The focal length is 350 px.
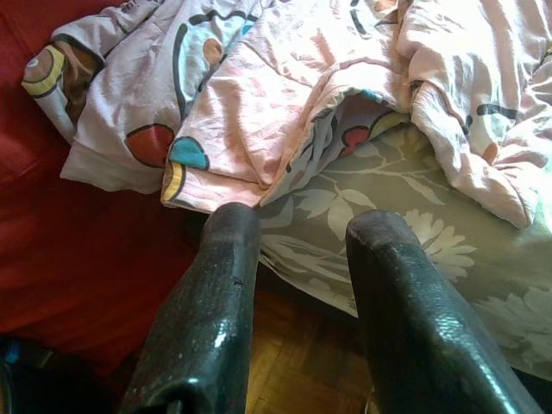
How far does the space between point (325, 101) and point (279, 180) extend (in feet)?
0.28

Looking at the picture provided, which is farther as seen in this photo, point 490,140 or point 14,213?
point 14,213

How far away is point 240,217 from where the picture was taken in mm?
91

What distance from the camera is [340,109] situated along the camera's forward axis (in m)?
0.37

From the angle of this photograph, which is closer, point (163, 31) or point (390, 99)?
point (390, 99)

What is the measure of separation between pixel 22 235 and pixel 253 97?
0.35m

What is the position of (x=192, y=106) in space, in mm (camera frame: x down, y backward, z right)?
(-126, -429, -105)

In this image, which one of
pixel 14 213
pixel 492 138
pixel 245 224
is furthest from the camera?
pixel 14 213

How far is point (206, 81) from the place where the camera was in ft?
1.41

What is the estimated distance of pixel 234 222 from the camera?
87mm

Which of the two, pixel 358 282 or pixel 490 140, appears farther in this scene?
pixel 490 140

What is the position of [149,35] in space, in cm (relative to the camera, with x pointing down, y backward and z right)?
(-21.6, -43.2, -16.0)

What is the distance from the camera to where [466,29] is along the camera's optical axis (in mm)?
354

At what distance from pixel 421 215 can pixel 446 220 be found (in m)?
0.02

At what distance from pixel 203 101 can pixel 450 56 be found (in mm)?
265

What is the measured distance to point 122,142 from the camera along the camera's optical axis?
409mm

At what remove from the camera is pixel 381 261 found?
0.07m

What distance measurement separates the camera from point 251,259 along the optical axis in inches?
3.03

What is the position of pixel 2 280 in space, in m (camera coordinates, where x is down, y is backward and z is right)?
(0.095, -0.461, -0.366)

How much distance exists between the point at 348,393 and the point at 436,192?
1.630 ft

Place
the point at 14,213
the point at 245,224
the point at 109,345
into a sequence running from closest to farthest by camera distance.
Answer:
the point at 245,224 < the point at 14,213 < the point at 109,345

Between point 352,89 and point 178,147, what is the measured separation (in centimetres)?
19.7

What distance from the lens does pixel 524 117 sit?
35.8cm
